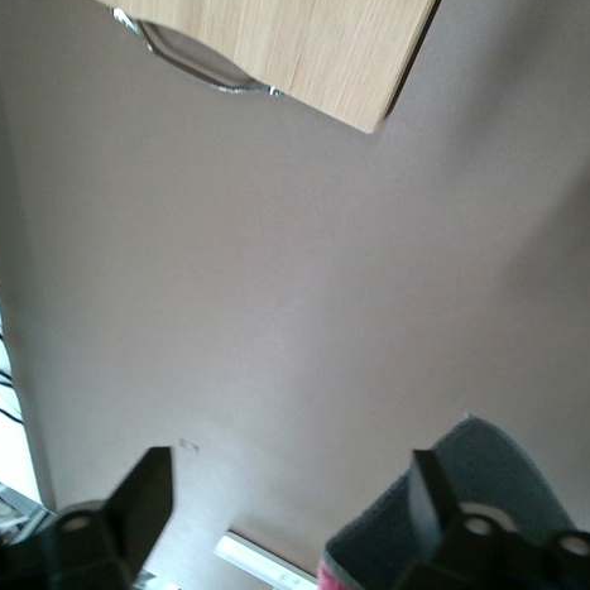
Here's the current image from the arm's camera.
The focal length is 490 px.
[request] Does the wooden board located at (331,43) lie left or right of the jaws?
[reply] right
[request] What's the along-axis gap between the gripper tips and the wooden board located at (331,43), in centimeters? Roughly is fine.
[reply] 12
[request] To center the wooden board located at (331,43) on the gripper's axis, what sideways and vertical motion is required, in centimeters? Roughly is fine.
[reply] 1 to the right, 18 up
